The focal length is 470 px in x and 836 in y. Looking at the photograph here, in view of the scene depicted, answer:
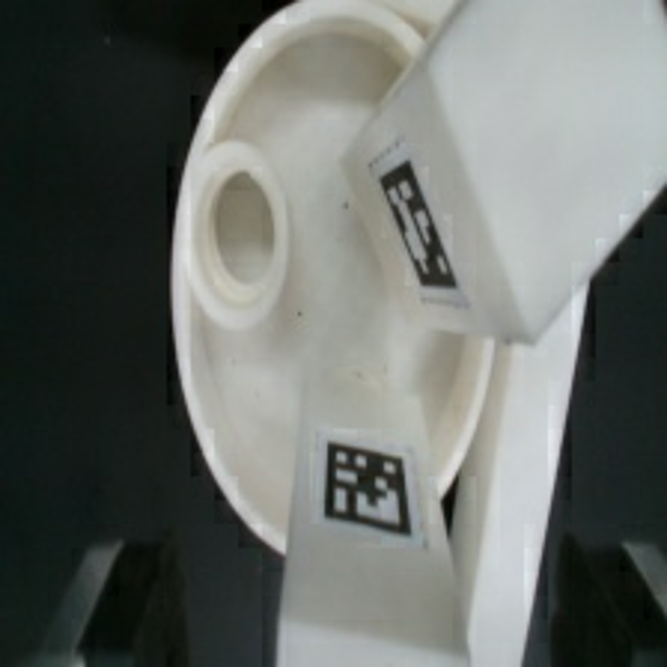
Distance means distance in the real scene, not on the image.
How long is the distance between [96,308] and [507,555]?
6.12 inches

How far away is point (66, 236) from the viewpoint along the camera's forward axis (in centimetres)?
17.3

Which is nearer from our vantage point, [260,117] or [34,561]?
[260,117]

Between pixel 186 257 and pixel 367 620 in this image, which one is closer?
pixel 367 620

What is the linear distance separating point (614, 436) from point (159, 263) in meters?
0.18

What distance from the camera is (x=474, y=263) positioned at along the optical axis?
97 millimetres

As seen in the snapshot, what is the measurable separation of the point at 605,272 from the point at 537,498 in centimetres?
6.0

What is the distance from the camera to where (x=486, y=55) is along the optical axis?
83mm

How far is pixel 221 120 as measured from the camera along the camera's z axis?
147 mm

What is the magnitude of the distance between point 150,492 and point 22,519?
0.169ft

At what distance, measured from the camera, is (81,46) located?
0.541 feet

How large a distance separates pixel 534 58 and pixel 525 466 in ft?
0.31

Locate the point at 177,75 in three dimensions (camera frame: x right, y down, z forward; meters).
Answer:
(-0.057, -0.050, 0.167)

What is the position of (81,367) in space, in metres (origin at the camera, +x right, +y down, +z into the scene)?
(-0.097, 0.008, 0.179)

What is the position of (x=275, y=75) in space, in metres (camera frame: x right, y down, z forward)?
(-0.022, -0.049, 0.162)

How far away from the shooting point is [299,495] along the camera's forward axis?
114 millimetres

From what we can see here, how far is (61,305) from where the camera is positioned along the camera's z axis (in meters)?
0.18

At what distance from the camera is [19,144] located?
16.9 centimetres

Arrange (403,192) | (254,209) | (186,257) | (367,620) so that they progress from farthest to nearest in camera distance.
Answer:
(254,209) → (186,257) → (403,192) → (367,620)

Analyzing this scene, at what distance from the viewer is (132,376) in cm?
18.0

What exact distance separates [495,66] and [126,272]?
14.1cm

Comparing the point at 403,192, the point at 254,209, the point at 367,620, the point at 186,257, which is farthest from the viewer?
the point at 254,209

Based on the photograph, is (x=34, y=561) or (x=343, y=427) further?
(x=34, y=561)
